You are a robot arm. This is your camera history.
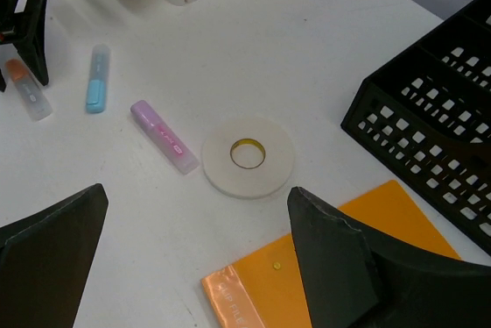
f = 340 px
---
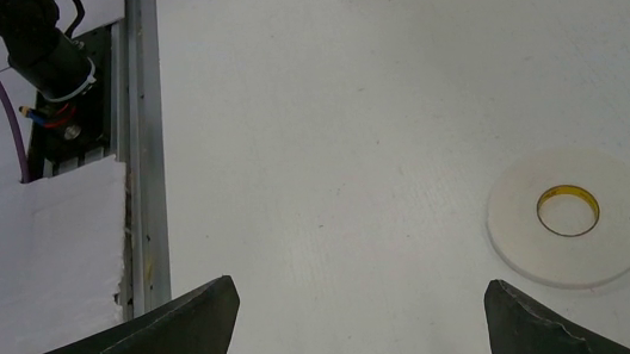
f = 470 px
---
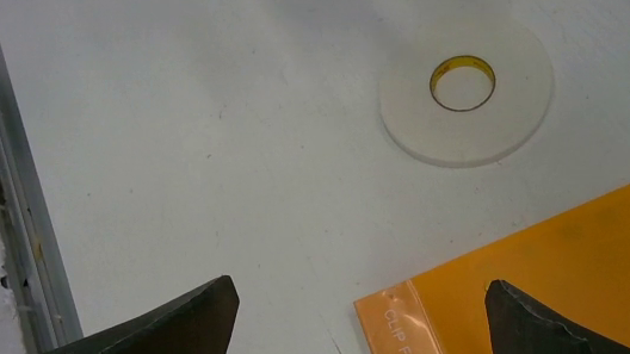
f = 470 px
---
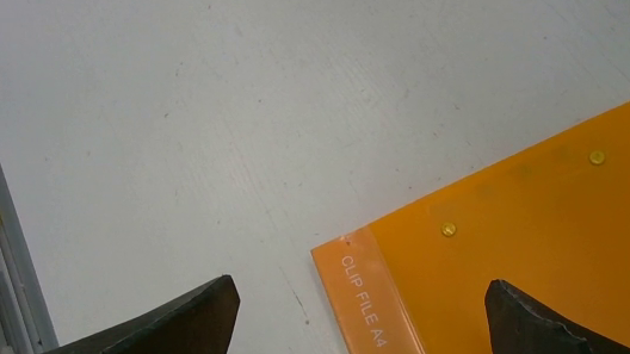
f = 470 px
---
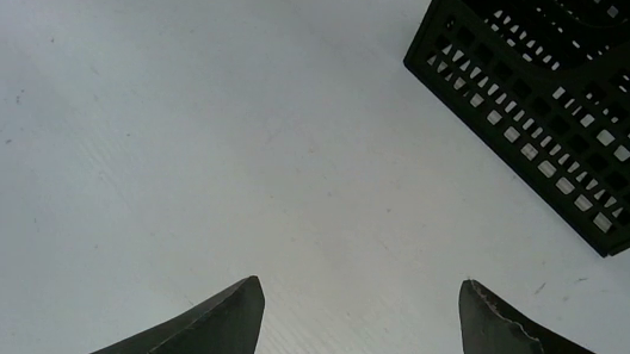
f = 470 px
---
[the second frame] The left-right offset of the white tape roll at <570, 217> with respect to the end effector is 13.9 centimetres right.
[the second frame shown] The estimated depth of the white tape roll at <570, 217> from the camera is 32.7 centimetres.
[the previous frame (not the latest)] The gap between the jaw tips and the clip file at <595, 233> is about 14.7 centimetres.
